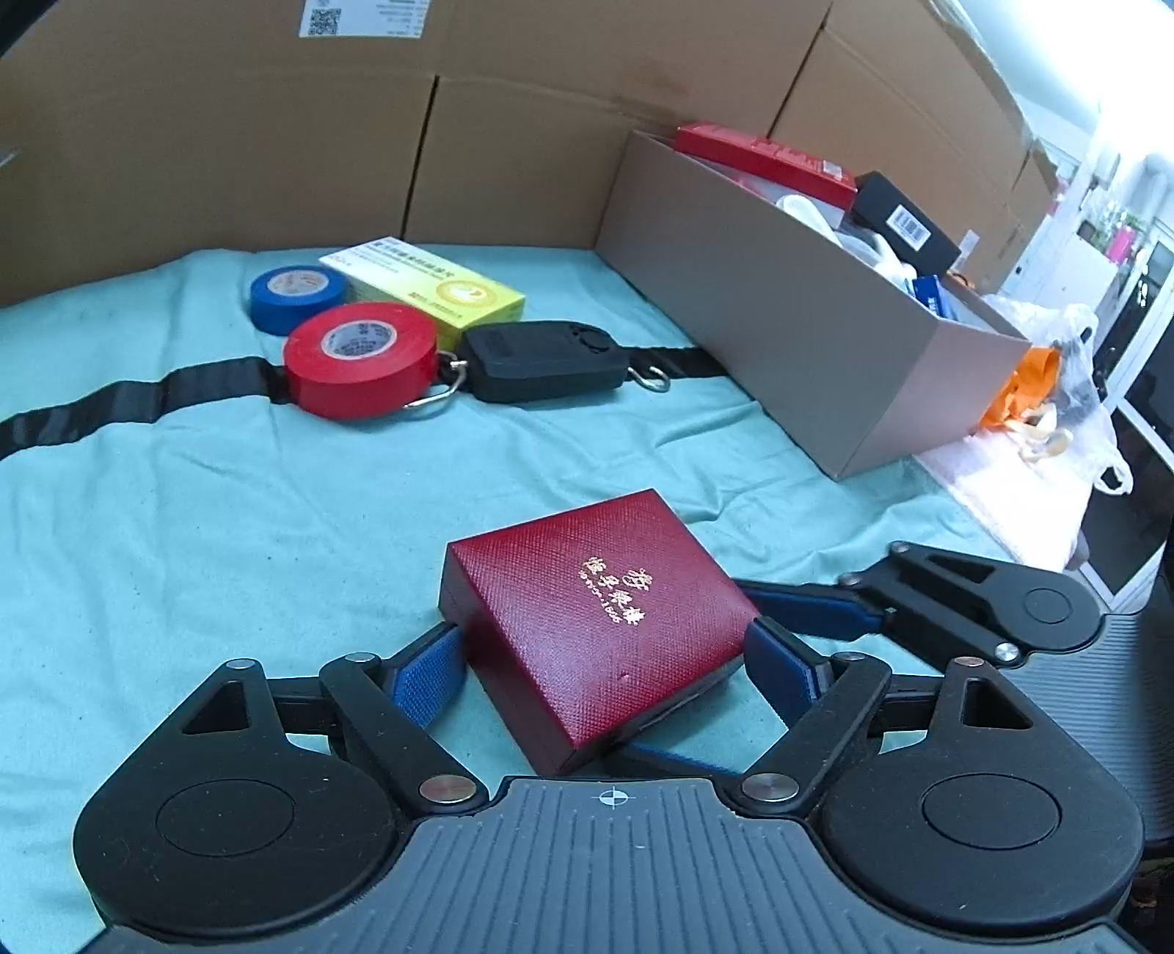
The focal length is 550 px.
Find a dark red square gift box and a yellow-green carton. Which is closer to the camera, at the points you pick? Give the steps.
Dark red square gift box: pixel (599, 621), depth ≈ 13.7 cm
Yellow-green carton: pixel (434, 290), depth ≈ 28.8 cm
Comparison: 13.7 < 28.8
Closer to the camera: dark red square gift box
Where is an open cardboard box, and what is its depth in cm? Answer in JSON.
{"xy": [800, 323], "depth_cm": 30.5}
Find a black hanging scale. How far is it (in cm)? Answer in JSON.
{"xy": [547, 360], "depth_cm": 26.4}
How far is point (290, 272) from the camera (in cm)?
26.3
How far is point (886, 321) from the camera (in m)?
0.258
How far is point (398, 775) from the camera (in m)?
0.063
